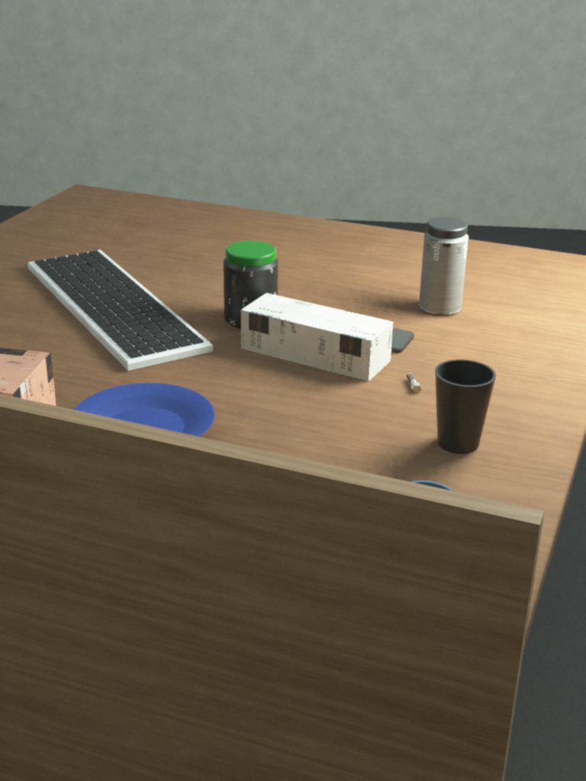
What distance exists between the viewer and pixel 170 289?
5.751 ft

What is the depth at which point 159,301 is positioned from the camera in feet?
5.487

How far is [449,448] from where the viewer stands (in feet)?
4.298

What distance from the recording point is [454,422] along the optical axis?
4.221 feet

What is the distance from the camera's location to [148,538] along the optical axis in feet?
3.148

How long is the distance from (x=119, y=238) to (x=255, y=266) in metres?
0.480

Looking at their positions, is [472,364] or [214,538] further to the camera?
[472,364]

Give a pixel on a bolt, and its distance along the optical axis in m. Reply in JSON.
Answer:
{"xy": [414, 384], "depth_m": 1.442}

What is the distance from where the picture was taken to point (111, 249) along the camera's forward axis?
6.275 feet

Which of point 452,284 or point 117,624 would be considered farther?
point 452,284

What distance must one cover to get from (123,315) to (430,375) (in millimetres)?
469

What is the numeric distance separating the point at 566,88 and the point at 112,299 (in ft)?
10.714

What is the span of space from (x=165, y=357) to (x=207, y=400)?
0.159 meters

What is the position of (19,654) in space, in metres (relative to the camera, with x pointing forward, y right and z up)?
(1.095, -0.277, -0.267)

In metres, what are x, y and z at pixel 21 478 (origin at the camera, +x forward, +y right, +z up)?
(0.985, -0.247, -0.080)

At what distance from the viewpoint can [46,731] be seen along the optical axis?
44.66 inches

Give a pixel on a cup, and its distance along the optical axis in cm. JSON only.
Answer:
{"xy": [462, 403], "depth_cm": 126.9}

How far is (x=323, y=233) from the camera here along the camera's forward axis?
2.002 meters

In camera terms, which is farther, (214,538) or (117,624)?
(117,624)
